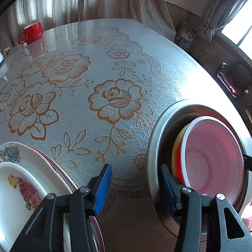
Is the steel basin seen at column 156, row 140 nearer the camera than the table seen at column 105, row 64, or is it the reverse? The steel basin
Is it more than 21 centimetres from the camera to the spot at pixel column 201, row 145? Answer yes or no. No
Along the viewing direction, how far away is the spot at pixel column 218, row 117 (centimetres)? Around 13.1 centimetres
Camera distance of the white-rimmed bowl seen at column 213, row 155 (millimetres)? Around 131 millimetres
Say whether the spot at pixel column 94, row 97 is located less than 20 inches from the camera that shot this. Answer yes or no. Yes
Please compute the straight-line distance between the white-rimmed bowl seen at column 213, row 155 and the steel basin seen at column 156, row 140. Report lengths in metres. Around 0.105 metres
